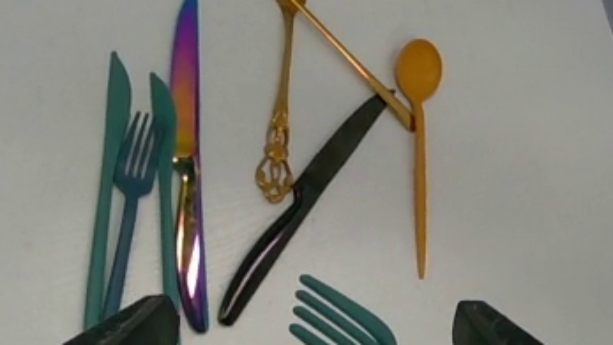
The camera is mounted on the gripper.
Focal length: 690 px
Which way is the utensils near column 188, row 153 from the gripper, left or right?
a: left
b: right
Answer: a
What's the along-axis gap between the gripper tips and the utensils near column 188, row 153?
a: 0.143 metres
b: 0.498 metres
c: 0.329 metres
d: 0.217 metres
Answer: d
